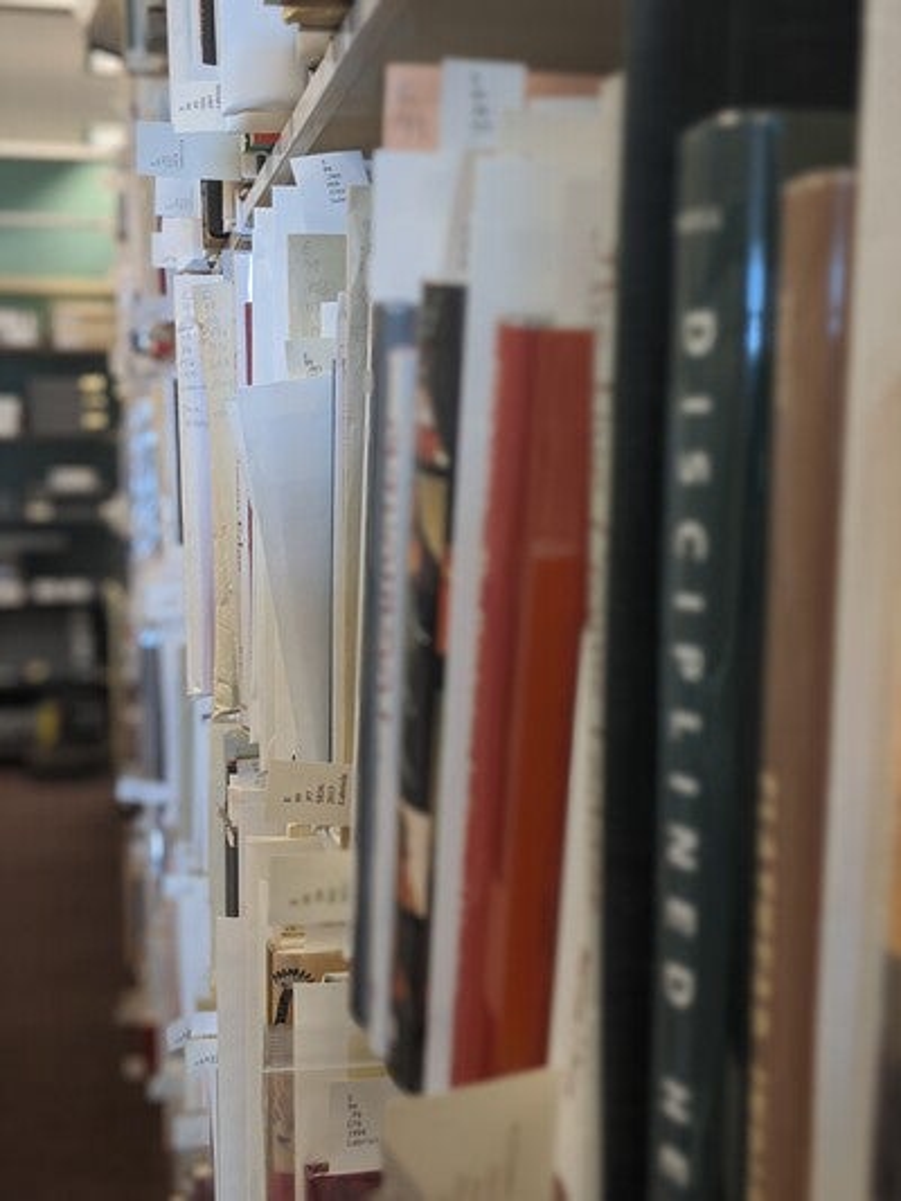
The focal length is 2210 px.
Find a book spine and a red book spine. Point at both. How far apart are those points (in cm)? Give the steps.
Book spine: at (424, 663), depth ≈ 58.8 cm
Red book spine: at (494, 697), depth ≈ 58.2 cm
Gap across the image ≈ 2.0 cm
Depth gap = 58.8 - 58.2 = 0.6 cm
Straight-line distance = sqrt(gap across the image^2 + depth gap^2) = sqrt(2.0^2 + 0.6^2) = 2.1 cm
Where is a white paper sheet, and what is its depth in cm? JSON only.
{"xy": [296, 532], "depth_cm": 86.9}
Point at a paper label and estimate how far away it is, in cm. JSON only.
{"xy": [185, 154], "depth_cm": 113.9}
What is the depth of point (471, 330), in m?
0.57
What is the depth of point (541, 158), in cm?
56.8
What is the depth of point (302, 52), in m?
0.94
